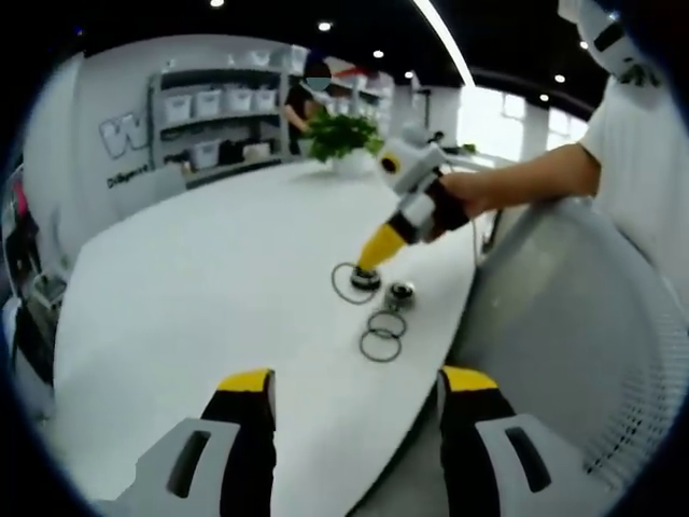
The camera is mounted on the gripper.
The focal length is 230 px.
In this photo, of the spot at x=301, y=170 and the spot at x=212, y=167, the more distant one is the spot at x=212, y=167.
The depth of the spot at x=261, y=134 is 247.3 cm.
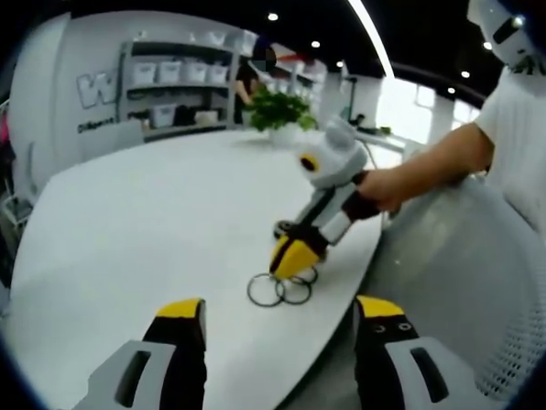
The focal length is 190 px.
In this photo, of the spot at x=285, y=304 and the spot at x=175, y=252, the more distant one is the spot at x=175, y=252.
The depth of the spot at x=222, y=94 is 265.1 cm.
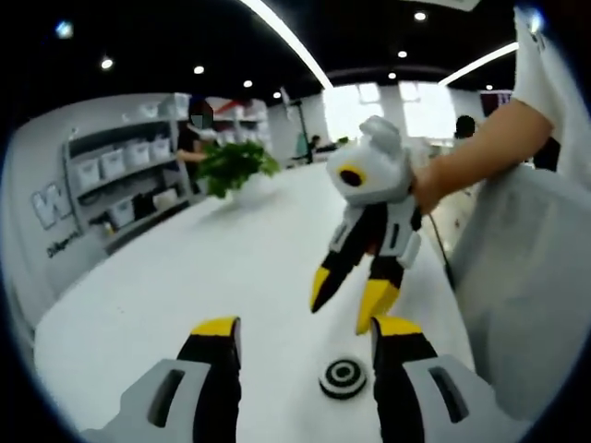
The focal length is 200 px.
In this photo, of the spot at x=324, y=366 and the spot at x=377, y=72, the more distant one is the spot at x=377, y=72.
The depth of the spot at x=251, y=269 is 35.7 cm.
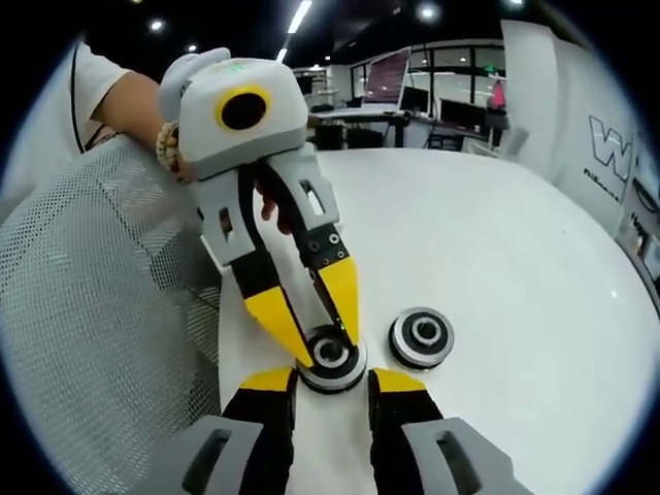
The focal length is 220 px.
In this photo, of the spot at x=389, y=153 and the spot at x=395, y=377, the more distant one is the spot at x=389, y=153.
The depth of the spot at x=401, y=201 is 29.5 cm.
